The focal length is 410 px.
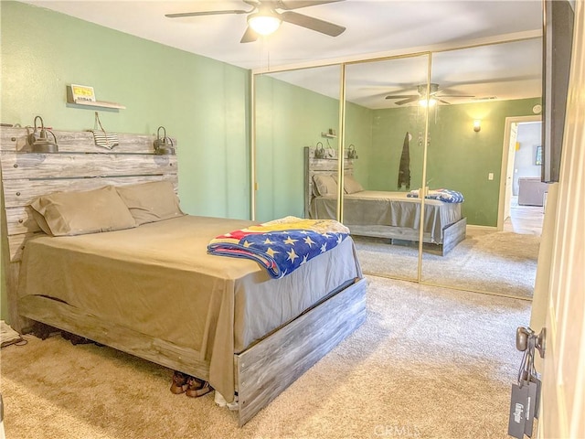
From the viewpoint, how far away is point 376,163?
186 inches

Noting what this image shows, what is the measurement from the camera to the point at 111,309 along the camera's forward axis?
2.35 meters

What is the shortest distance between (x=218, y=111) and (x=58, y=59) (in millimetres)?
1788

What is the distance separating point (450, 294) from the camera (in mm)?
3887

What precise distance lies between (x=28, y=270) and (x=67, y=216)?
0.45 metres

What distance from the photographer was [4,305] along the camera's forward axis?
299 cm

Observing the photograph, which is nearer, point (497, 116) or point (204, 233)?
point (204, 233)

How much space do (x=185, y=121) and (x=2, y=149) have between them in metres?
1.77

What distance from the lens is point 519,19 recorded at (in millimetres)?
3221

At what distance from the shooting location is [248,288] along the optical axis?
1.99m

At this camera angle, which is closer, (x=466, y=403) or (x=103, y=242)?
(x=466, y=403)

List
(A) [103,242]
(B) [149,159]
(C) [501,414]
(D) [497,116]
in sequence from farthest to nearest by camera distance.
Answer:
(D) [497,116]
(B) [149,159]
(A) [103,242]
(C) [501,414]

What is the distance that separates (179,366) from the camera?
2.12m

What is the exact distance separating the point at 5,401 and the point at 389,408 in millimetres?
2021

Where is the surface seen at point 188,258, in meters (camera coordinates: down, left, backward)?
(0.21, 0.56, -2.17)

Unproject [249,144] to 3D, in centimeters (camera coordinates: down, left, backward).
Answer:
(-95, 55, -511)

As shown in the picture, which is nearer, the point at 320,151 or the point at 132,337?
the point at 132,337

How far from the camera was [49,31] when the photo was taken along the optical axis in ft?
9.95

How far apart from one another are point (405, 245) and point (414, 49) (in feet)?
7.35

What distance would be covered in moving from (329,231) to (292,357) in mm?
839

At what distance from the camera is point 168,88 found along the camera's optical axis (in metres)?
3.98

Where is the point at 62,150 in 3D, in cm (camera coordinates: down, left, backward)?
(-52, 174, -306)

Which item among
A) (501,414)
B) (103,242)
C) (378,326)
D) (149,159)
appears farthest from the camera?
(149,159)
